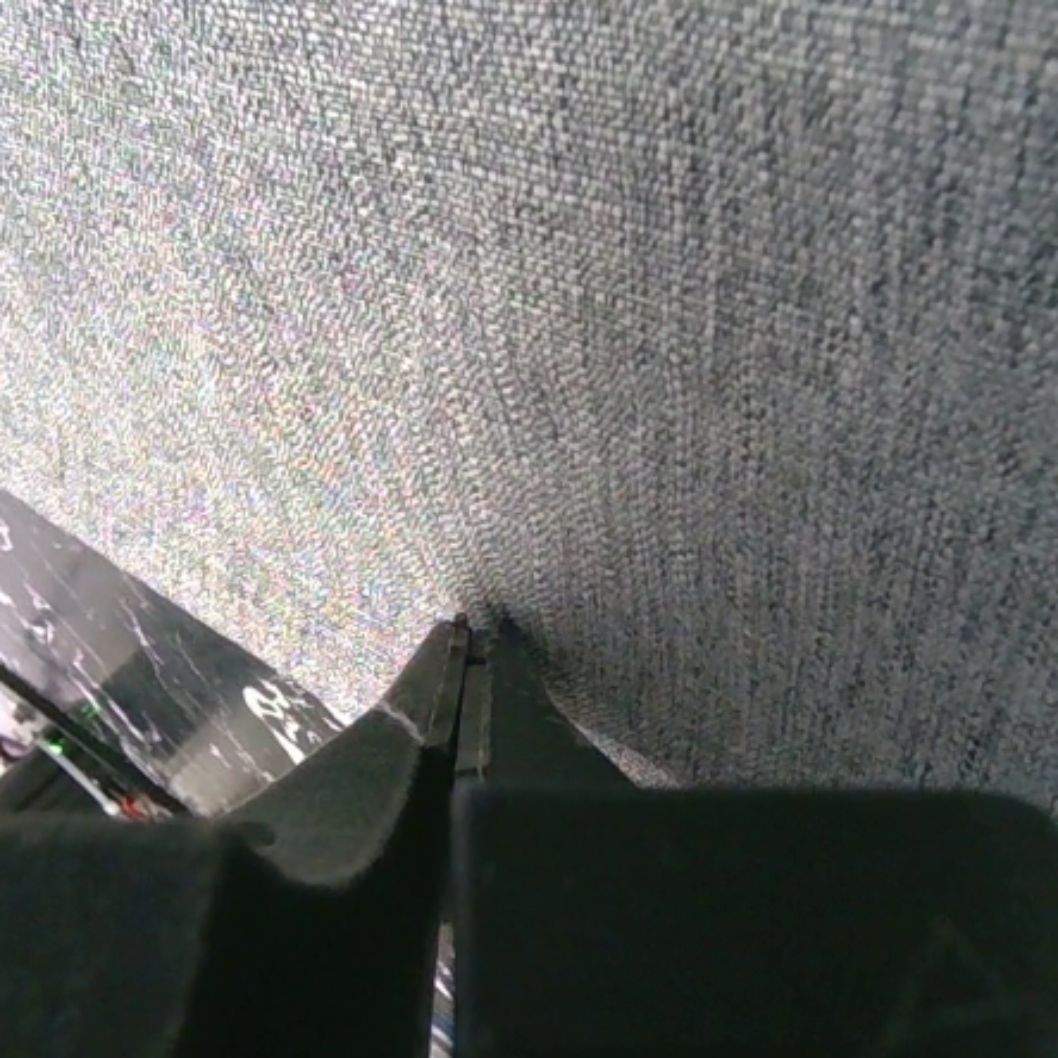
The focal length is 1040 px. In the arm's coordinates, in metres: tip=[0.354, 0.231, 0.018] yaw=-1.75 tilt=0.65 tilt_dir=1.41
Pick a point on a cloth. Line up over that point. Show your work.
Cloth: at (854, 320)
Where the gripper would land: (478, 632)
Error right in the image ≈ 0.038 m
Error up in the image ≈ 0.078 m
Image right, in the arm's axes = (cos(yaw), sin(yaw)) = (cos(-1.75), sin(-1.75)) = (-0.178, -0.984)
Image up, in the arm's axes = (-sin(yaw), cos(yaw)) = (0.984, -0.178)
Move = error right · image right + error up · image up = 0.038 · (-0.178, -0.984) + 0.078 · (0.984, -0.178) = (0.070, -0.051) m
Target = tip + move = (0.354, 0.231) + (0.070, -0.051) = (0.424, 0.180) m
Length of the move = √(0.070² + (-0.051)²) = 0.087 m
Lined up before the move (within 0.02 m)? 0.087 ≥ 0.02, so no
